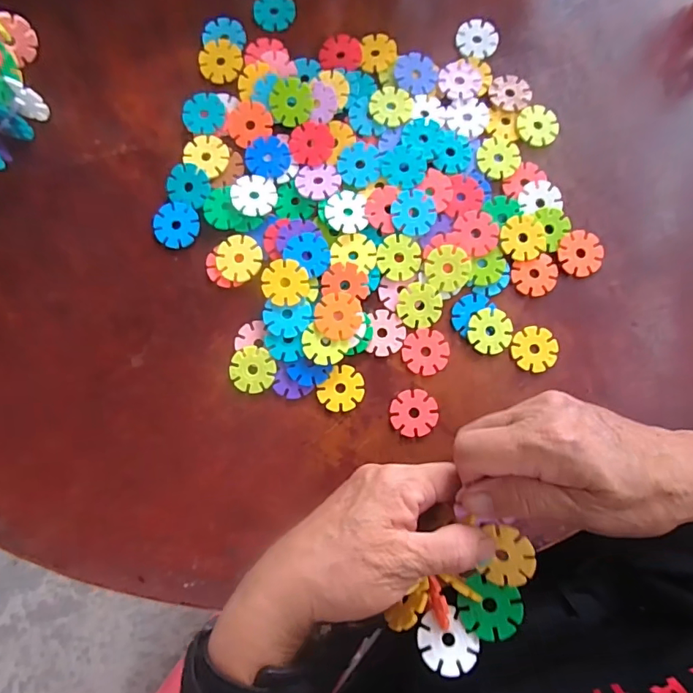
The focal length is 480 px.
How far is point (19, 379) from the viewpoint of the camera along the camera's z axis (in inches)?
12.90

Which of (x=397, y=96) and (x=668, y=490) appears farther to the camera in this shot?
(x=397, y=96)

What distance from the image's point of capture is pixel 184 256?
0.352 metres

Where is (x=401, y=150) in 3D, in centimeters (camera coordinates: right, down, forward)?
(3.9, -13.3, 35.0)

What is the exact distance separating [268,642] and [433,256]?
0.254 meters

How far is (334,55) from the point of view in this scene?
0.382 m

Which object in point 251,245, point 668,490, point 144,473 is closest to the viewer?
point 668,490

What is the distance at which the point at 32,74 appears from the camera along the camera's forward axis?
1.241 feet

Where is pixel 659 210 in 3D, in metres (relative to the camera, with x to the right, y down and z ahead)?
(0.226, -0.095, 0.350)

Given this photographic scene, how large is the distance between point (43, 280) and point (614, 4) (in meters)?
0.469

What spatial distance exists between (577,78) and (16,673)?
110.4 cm

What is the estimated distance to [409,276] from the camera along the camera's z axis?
340mm

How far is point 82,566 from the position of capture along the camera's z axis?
299mm

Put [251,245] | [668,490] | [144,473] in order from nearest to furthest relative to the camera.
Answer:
1. [668,490]
2. [144,473]
3. [251,245]

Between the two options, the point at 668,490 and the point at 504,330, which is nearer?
the point at 668,490

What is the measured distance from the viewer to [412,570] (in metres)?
0.204

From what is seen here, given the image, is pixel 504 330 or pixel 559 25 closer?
pixel 504 330

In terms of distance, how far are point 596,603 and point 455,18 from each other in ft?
1.417

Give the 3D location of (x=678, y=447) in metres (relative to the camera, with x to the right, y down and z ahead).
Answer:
(0.154, 0.048, 0.212)

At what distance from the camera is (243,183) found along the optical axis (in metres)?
0.353

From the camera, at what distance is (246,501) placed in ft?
1.008

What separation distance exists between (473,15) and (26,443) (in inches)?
17.57

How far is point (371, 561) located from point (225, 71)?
36.0 centimetres
